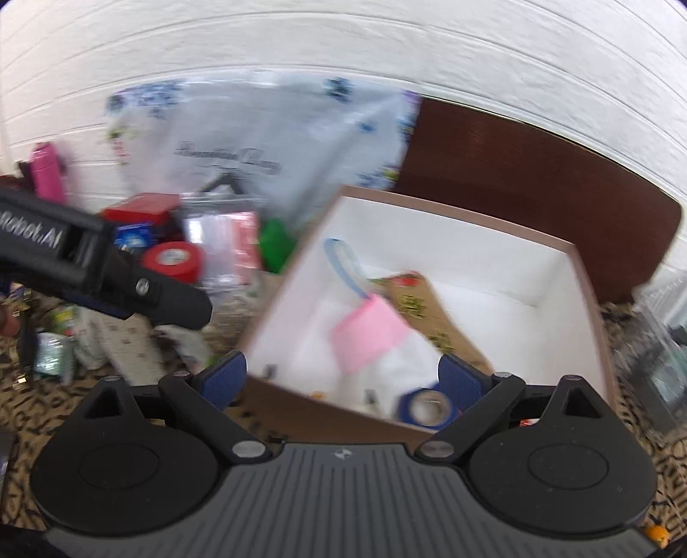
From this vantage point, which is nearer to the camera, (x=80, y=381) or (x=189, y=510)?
(x=189, y=510)

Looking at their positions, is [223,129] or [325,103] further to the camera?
[223,129]

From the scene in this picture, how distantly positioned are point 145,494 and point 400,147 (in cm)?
37.9

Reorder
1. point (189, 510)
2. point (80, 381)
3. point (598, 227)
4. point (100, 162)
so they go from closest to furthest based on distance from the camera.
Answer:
point (189, 510) < point (80, 381) < point (598, 227) < point (100, 162)

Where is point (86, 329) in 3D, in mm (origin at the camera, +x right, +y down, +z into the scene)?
(-280, 51, 260)

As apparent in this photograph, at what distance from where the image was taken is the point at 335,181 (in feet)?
1.298

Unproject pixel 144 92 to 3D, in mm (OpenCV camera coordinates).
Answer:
(-298, -280, 343)

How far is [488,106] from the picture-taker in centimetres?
32.6

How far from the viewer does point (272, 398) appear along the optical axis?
0.675 feet

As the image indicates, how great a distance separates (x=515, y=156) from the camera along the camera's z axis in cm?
32.9

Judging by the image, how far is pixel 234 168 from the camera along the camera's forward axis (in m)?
0.418

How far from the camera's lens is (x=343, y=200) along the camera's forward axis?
1.242 ft

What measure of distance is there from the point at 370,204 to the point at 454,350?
197 mm

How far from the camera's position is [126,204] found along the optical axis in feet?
1.355

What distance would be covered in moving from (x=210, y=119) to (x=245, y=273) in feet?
0.713

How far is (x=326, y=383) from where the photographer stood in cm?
31.5

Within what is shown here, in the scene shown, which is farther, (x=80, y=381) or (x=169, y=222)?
(x=169, y=222)

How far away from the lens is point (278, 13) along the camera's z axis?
0.283 meters

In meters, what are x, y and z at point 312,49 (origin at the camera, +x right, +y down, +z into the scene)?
(-0.040, -0.284, 0.315)

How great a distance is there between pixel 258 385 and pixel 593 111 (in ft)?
1.621

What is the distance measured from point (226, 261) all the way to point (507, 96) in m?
0.410

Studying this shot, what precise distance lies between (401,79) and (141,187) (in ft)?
1.505

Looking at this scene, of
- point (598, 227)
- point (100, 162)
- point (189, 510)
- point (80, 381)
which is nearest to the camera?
point (189, 510)
